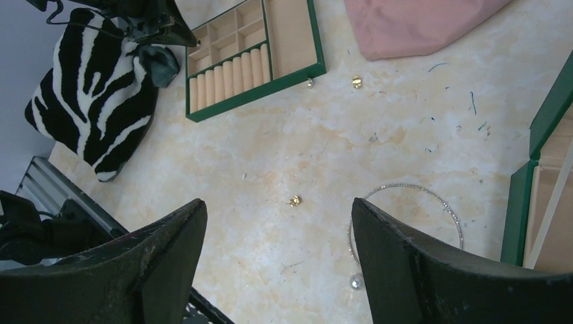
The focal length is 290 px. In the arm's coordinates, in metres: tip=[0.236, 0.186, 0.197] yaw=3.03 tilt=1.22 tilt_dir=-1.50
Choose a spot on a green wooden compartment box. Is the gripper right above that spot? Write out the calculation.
Green wooden compartment box: at (257, 55)
Going straight down, the gripper lands at: (360, 230)
Error right in the image ≈ -0.115 m
Error up in the image ≈ 0.236 m
Image right, in the arm's axes = (cos(yaw), sin(yaw)) = (cos(3.03), sin(3.03)) = (-0.994, 0.111)
Image up, in the arm's axes = (-sin(yaw), cos(yaw)) = (-0.111, -0.994)
Move = error right × image right + error up × image up = -0.115 × (-0.994, 0.111) + 0.236 × (-0.111, -0.994) = (0.088, -0.247) m
New position = tip + move = (0.236, 0.186) + (0.088, -0.247) = (0.324, -0.061) m
Distance to move = √(0.088² + (-0.247)²) = 0.262 m
Lined up (within 0.02 m)? 0.262 ≥ 0.02, so no
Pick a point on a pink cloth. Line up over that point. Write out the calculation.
Pink cloth: at (403, 27)
Going straight down, the gripper lands at: (360, 230)
Error right in the image ≈ 0.069 m
Error up in the image ≈ 0.217 m
Image right, in the arm's axes = (cos(yaw), sin(yaw)) = (cos(3.03), sin(3.03)) = (-0.994, 0.111)
Image up, in the arm's axes = (-sin(yaw), cos(yaw)) = (-0.111, -0.994)
Move = error right × image right + error up × image up = 0.069 × (-0.994, 0.111) + 0.217 × (-0.111, -0.994) = (-0.093, -0.208) m
New position = tip + move = (0.236, 0.186) + (-0.093, -0.208) = (0.143, -0.022) m
Distance to move = √((-0.093)² + (-0.208)²) = 0.228 m
Lined up before moving (within 0.02 m)? 0.228 ≥ 0.02, so no
